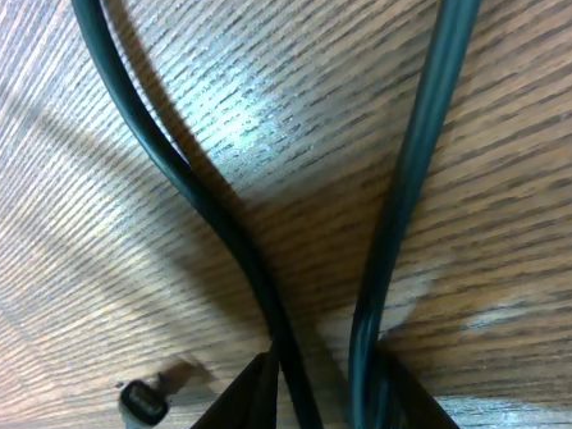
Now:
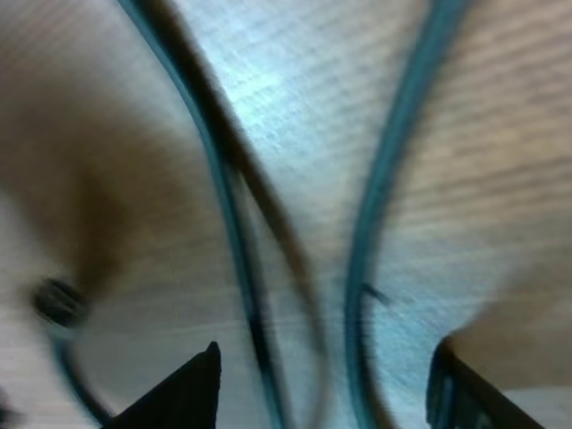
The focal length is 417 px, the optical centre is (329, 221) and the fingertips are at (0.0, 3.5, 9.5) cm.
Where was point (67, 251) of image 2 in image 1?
[157, 355]
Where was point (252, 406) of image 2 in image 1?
out of view
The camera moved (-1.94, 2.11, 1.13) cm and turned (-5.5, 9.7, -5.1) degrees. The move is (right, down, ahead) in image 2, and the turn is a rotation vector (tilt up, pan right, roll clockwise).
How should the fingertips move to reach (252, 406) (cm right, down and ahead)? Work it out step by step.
Same point in image 1: out of view, so can't triangulate
Estimated depth ≈ 12.8 cm
Right of the camera = (x - centre x) * depth / focal length = (252 - 329) * 12.8 / 417 = -2.4 cm
Down from the camera = (y - centre y) * depth / focal length = (406 - 221) * 12.8 / 417 = 5.7 cm
Offset = (right, down, depth) - fingertips = (-2.4, 5.7, 12.8) - (0.0, 3.5, 9.5) = (-2.4, 2.2, 3.3) cm
Would the fingertips close on that exact spot? no
